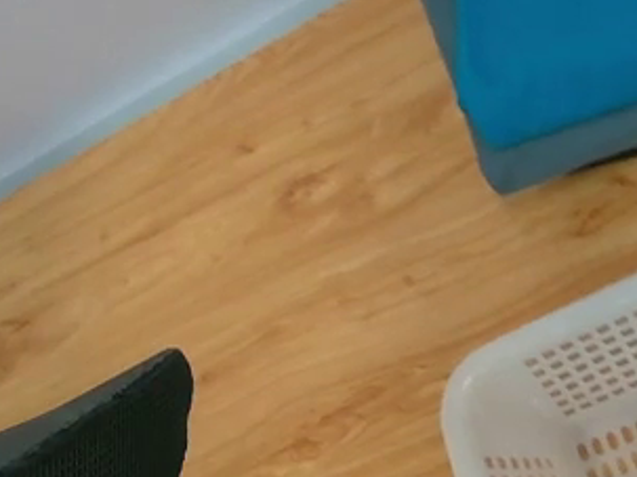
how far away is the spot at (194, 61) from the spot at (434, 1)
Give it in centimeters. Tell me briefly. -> Just about 26.7 cm.
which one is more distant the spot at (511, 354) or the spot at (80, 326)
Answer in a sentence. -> It's the spot at (80, 326).
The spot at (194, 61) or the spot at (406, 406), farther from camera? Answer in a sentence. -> I'd go with the spot at (194, 61).
